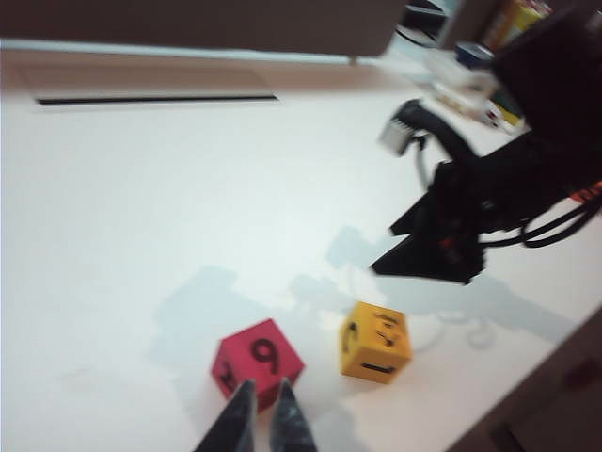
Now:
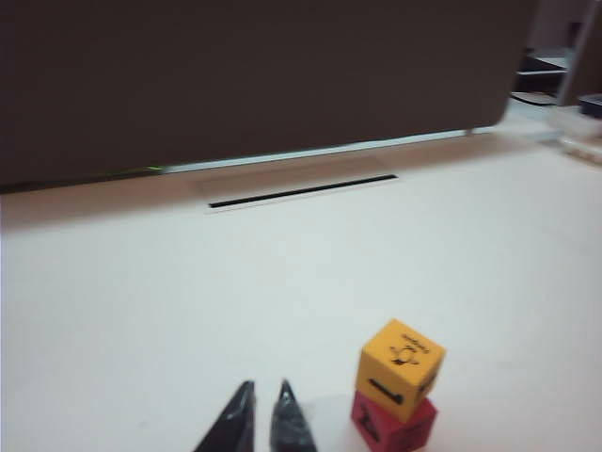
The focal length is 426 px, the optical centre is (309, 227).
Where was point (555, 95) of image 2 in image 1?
[434, 37]
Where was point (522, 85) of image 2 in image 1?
[407, 20]
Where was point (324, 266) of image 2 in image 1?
[185, 196]
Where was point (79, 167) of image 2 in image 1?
out of view
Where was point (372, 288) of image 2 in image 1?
[240, 225]
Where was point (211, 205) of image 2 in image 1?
[39, 101]
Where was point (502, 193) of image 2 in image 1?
[378, 132]
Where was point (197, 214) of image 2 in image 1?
[20, 111]
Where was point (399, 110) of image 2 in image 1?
[285, 20]
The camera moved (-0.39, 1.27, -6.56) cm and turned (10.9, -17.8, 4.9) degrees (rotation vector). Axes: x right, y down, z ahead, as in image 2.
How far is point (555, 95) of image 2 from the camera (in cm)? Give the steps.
In image 1: (434, 37)
Lens distortion: small
Corrected for the turn = (434, 37) rotated by (-10.9, 17.8, -4.9) degrees = (566, 92)
Parallax in x = 566 - 555 = 11 px
Pixels from centre = 566 - 309 = 257 px
Depth = (focal length * move right - pixels from centre * move ahead) / parallax = (426 * (-0.39) - 257 * (-6.56)) / 11 = (-166.14 - (-1685.92)) / 11 = 1519.78 / 11 = 138.2 cm
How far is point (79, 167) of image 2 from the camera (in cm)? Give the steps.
In image 1: out of view, so can't triangulate
Depth ≈ 68.1 cm
